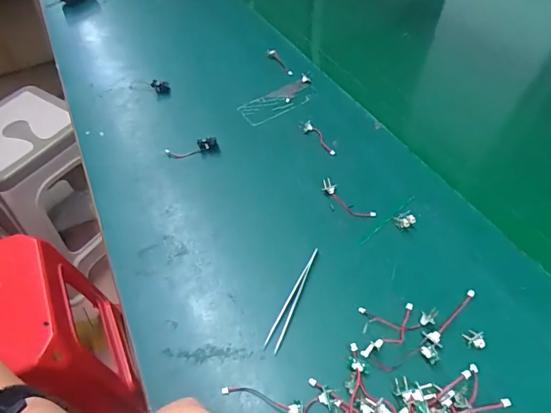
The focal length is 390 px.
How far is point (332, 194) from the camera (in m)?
0.390
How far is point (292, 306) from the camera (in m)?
0.338
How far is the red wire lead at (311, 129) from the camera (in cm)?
45.6
